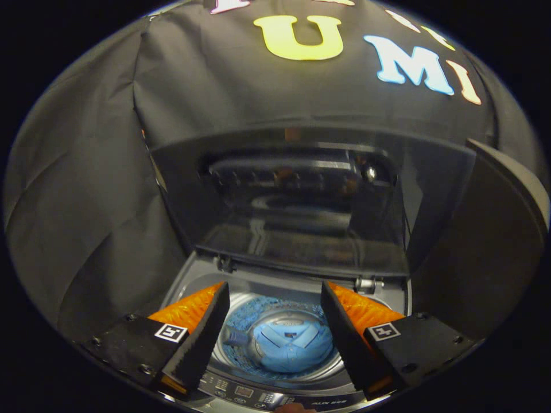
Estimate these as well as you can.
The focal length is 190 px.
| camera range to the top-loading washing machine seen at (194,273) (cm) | 28.2 |
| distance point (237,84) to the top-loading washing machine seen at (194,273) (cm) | 63.4 |
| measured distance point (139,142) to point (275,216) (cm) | 64.4 |
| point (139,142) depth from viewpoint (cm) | 49.3 |
